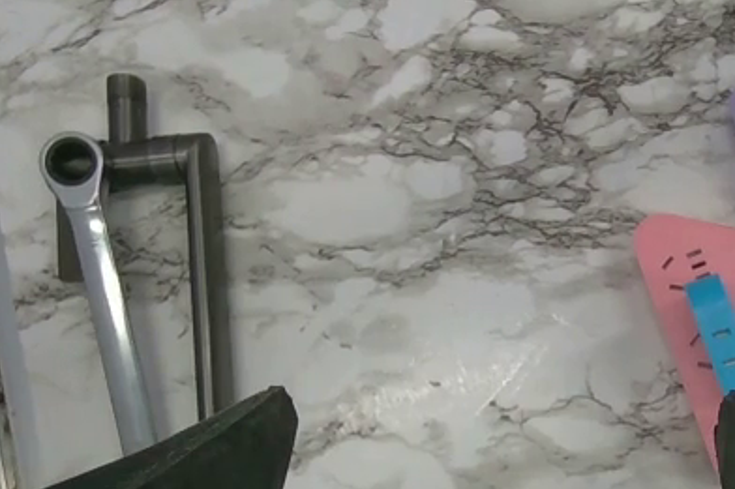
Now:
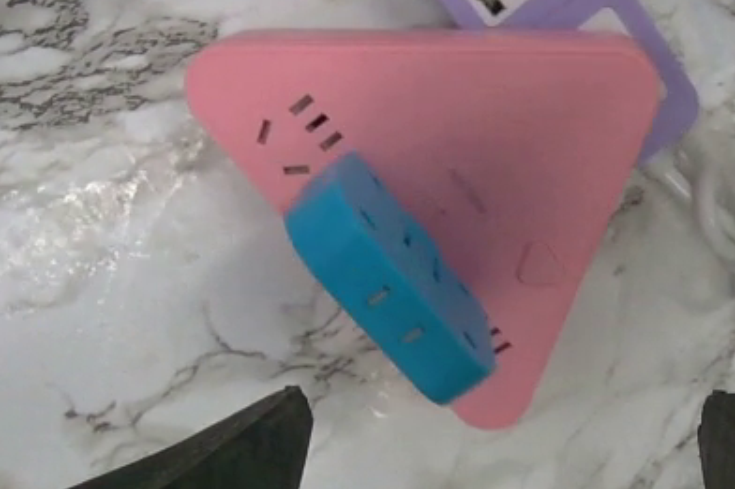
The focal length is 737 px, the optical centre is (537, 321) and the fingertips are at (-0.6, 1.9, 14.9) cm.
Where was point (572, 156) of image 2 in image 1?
out of view
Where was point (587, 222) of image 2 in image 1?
out of view
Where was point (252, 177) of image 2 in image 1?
[651, 287]
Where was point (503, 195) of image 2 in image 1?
out of view
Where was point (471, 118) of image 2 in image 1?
out of view
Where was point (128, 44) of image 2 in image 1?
[604, 216]
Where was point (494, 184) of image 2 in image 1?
out of view
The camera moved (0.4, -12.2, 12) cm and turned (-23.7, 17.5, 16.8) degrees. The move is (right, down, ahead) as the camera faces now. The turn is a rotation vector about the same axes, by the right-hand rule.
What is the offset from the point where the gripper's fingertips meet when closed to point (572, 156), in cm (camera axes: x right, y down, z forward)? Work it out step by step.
Match in image 1: out of view, so can't triangulate
Depth ≈ 21.3 cm
Right of the camera = (x − centre x) × depth ÷ focal length = (572 − 537) × 21.3 ÷ 737 = 1.0 cm
Down from the camera = (y − centre y) × depth ÷ focal length = (156 − 321) × 21.3 ÷ 737 = -4.8 cm
Offset = (right, down, depth) − fingertips = (1.0, -4.8, 21.3) − (-0.6, 1.9, 14.9) = (1.6, -6.7, 6.4) cm
Between the fingers? no
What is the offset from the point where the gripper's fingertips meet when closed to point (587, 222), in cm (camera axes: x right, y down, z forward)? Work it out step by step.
Match in image 1: out of view, so can't triangulate
Depth ≈ 22.3 cm
Right of the camera = (x − centre x) × depth ÷ focal length = (587 − 537) × 22.3 ÷ 737 = 1.5 cm
Down from the camera = (y − centre y) × depth ÷ focal length = (222 − 321) × 22.3 ÷ 737 = -3.0 cm
Offset = (right, down, depth) − fingertips = (1.5, -3.0, 22.3) − (-0.6, 1.9, 14.9) = (2.1, -4.9, 7.4) cm
Between the fingers? no
